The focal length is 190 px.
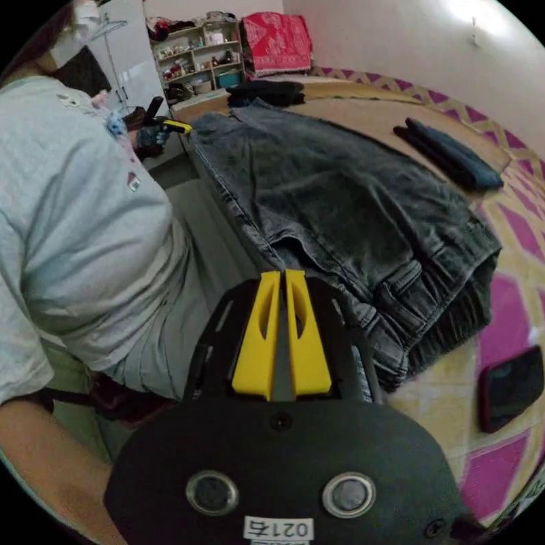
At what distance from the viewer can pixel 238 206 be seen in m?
0.309

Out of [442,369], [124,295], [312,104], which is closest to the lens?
[442,369]

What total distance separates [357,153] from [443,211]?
0.266m

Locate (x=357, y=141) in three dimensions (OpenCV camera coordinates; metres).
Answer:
(0.245, -0.389, 0.458)

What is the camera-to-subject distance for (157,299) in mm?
345

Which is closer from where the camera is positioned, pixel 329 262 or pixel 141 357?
pixel 329 262

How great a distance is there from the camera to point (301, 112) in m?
0.681

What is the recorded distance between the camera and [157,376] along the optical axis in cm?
33.1

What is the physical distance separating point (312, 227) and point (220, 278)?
0.911 ft

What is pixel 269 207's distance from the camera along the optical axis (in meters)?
0.299

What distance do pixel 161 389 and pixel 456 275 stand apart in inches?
22.26

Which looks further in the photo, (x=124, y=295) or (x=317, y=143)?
(x=317, y=143)

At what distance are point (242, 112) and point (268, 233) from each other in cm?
88.2

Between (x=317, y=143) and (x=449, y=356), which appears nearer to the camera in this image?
(x=449, y=356)

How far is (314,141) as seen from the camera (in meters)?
0.460

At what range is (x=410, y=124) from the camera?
0.450 m

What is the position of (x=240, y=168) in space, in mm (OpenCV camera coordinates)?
(-79, -244, 419)

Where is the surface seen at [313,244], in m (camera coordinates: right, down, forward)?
(0.053, -0.036, 0.245)

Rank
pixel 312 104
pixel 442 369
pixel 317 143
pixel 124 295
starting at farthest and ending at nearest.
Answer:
pixel 312 104 → pixel 317 143 → pixel 124 295 → pixel 442 369

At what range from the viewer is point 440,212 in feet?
0.817

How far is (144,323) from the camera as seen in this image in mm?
327

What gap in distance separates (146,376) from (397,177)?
2.273 ft

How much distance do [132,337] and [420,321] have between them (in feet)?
1.542
